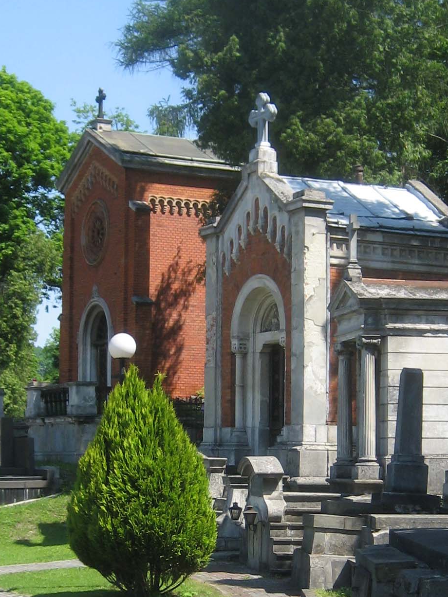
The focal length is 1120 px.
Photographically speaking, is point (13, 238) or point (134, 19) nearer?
point (134, 19)

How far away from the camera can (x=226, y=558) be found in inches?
717

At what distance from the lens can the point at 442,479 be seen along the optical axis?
17.7 metres

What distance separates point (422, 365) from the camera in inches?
730

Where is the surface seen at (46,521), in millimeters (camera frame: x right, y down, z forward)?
(-3761, 4740, 23313)

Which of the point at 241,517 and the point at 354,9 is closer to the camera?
the point at 241,517

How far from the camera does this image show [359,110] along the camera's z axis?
27.4 meters

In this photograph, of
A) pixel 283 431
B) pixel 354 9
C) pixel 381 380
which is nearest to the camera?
pixel 381 380

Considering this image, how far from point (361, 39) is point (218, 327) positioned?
305 inches

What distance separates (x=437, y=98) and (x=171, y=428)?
18.9 metres

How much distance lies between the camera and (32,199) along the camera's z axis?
42.4 meters

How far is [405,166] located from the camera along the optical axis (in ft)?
97.8

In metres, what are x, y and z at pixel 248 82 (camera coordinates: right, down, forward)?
(0.59, -5.34, 28.40)

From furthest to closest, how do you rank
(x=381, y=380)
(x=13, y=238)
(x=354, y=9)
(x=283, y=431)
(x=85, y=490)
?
(x=13, y=238) → (x=354, y=9) → (x=283, y=431) → (x=381, y=380) → (x=85, y=490)

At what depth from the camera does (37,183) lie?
42.2m

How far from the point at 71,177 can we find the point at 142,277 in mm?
5631

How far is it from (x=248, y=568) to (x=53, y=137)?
27826 mm

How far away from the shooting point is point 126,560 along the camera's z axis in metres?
13.6

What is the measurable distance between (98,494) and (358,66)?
17270 mm

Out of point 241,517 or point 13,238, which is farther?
point 13,238

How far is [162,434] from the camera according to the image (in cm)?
1368

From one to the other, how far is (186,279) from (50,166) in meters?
11.2

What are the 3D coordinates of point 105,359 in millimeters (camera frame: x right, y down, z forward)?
(-3701, 1931, 34877)
